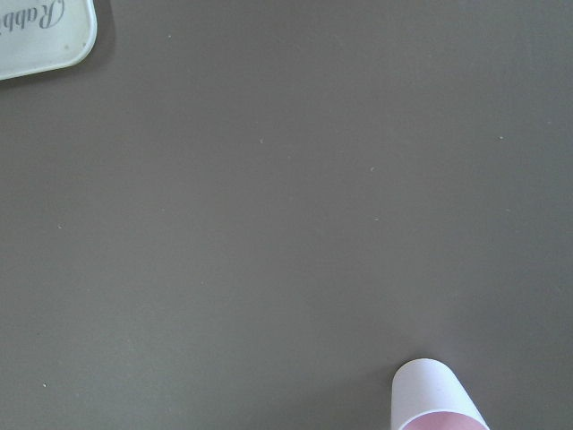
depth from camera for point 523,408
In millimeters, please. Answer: 372
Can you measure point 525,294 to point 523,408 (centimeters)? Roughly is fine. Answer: 11
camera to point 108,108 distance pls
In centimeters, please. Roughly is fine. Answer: 36
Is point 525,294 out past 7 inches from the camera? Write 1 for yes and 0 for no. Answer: 1
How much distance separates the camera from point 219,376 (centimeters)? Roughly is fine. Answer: 40
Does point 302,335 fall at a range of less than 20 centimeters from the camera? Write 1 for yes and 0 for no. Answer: 0
